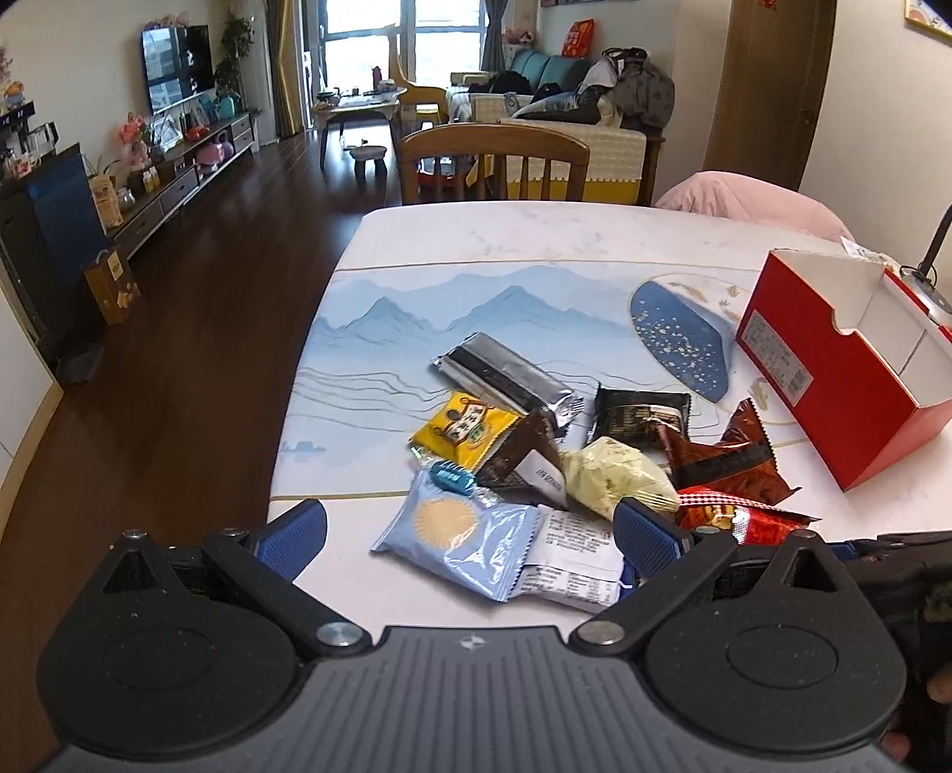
The side of the image the red cardboard box at pixel (851, 350) must move toward to reach the yellow wrapper at pixel (461, 433) is the left.
For the silver foil pack at pixel (487, 368) to get to the red cardboard box at pixel (851, 350), it must be dragged across the image to the right.
